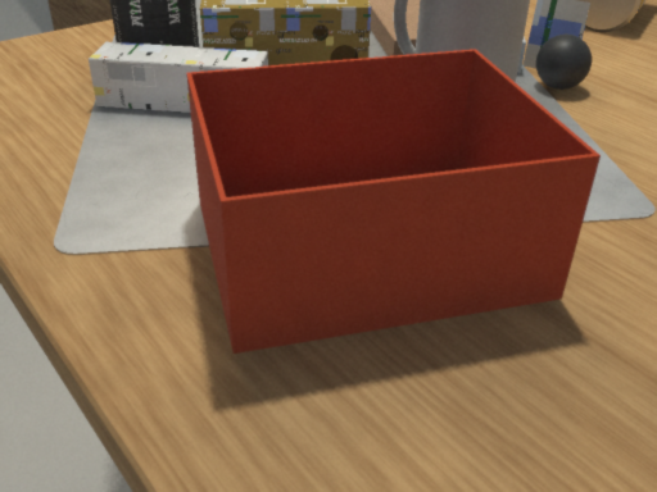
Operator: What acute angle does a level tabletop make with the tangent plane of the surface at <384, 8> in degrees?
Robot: About 0°
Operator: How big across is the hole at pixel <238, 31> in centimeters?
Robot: About 1.4 cm
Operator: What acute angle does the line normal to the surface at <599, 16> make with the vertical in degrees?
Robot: About 90°
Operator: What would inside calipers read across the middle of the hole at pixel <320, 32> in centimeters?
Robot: About 1.2 cm
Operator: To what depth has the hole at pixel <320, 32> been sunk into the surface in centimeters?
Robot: About 1.0 cm
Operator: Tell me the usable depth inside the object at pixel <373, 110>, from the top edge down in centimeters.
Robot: About 8.0 cm
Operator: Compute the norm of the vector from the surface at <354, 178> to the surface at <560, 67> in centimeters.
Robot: About 21.7 cm
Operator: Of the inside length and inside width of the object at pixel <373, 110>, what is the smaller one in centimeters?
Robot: About 12.9 cm
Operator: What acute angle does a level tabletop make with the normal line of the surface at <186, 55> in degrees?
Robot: About 90°
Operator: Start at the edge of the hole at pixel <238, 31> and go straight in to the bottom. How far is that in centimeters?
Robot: About 0.6 cm
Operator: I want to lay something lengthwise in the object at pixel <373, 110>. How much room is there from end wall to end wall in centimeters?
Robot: About 16.4 cm
